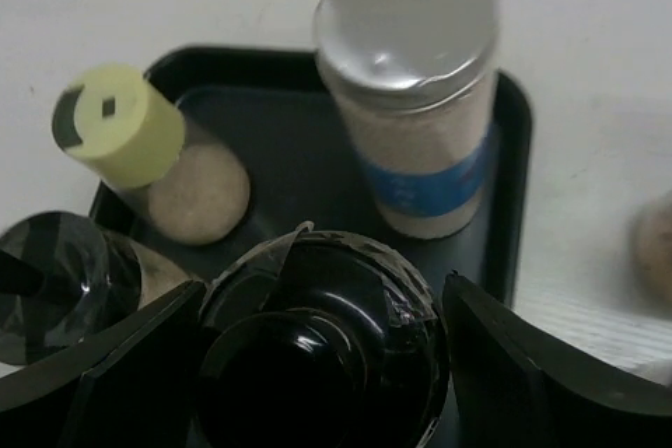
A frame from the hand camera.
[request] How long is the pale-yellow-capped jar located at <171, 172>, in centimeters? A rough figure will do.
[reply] That's around 11 cm.
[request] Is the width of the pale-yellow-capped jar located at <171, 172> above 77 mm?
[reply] no
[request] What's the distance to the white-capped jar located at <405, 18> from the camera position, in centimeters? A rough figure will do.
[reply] Estimated at 17 cm.
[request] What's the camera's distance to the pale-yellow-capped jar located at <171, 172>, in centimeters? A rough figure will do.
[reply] Its depth is about 26 cm.
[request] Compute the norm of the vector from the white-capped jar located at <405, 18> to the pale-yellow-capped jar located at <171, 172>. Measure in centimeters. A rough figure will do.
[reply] About 14 cm, straight-line.
